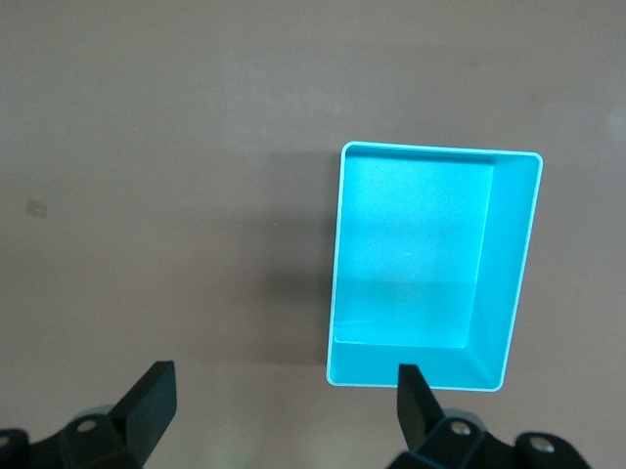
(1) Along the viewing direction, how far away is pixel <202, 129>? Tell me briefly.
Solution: Looking through the camera, pixel <202, 129> is about 53.1 cm away.
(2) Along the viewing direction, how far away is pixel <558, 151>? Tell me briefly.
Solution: Looking through the camera, pixel <558, 151> is about 54.1 cm away.
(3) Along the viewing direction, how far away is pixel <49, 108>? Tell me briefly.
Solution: Looking through the camera, pixel <49, 108> is about 52.3 cm away.
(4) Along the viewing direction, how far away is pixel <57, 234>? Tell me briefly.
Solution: Looking through the camera, pixel <57, 234> is about 56.1 cm away.
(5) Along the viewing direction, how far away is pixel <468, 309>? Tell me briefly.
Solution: Looking through the camera, pixel <468, 309> is about 59.1 cm away.
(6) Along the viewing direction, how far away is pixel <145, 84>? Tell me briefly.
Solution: Looking through the camera, pixel <145, 84> is about 51.8 cm away.
